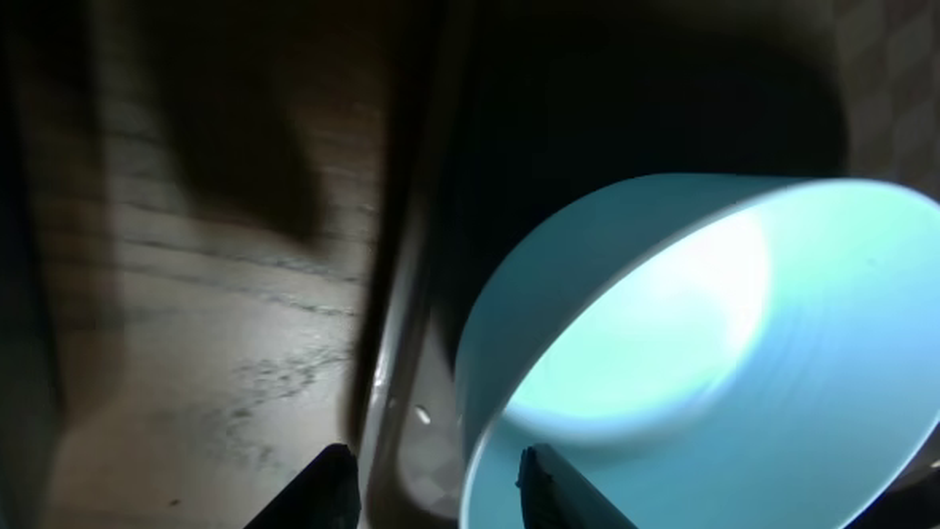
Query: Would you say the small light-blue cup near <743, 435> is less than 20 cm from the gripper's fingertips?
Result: yep
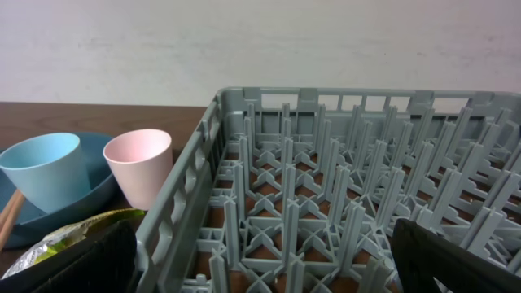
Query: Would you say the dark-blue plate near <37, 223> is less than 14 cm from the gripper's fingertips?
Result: nope
